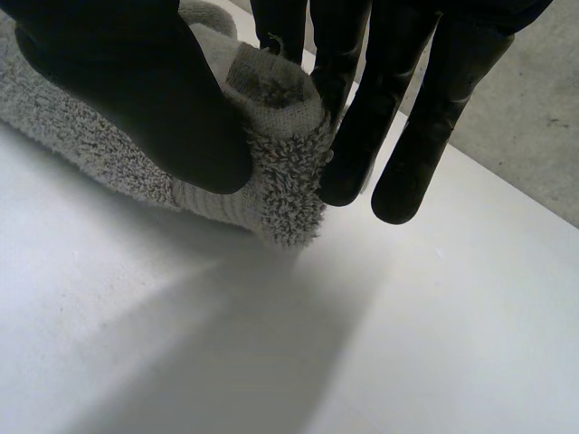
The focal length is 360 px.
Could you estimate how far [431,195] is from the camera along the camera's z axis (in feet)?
1.374

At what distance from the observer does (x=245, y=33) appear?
2.039ft

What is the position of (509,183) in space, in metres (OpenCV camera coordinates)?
(0.348, -0.047, 0.550)

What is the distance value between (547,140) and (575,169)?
0.194 ft

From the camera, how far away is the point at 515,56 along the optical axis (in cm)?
51.9

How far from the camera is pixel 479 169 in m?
0.541

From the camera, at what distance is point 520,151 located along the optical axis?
1.833ft

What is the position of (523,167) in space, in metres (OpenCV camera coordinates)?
(0.379, -0.074, 0.565)

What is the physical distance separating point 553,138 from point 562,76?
0.289 ft

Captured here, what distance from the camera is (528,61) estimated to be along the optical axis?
1.682 feet

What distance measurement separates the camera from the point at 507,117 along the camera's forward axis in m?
0.552

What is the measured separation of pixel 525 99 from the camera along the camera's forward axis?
0.531m

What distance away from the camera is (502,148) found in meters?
0.571

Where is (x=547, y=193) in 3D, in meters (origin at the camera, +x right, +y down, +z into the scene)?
(0.414, -0.032, 0.559)
